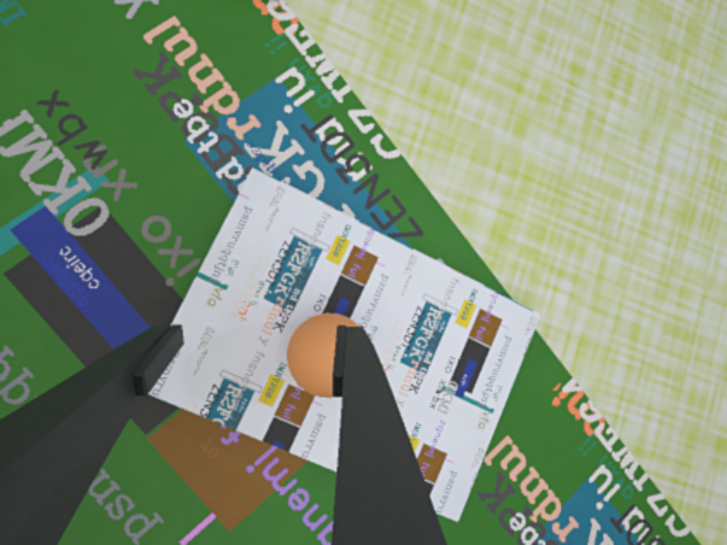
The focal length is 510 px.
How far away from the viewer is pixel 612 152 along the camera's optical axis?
0.33 metres

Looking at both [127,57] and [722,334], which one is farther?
[722,334]

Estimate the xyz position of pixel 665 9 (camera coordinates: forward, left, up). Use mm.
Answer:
(344, -205, 179)

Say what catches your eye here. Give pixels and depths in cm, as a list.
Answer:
- book [365, 278]: 26.8 cm
- ball [315, 352]: 22.2 cm

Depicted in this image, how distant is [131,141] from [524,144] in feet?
0.74

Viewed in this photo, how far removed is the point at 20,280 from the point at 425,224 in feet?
0.69

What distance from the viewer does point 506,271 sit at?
30.6 centimetres

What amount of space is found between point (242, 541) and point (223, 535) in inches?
0.39

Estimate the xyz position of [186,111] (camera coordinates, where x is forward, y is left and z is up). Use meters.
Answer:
(0.269, 0.094, 0.086)

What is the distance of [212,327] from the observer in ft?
0.82

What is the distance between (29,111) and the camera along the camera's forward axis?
0.25m

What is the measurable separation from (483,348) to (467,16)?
0.661 ft

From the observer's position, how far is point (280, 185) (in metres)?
0.26

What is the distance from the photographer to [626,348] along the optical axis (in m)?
0.32

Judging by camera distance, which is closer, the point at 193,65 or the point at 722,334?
the point at 193,65

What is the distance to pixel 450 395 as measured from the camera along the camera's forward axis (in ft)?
0.90

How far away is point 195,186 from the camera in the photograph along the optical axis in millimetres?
268

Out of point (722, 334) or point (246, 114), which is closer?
point (246, 114)
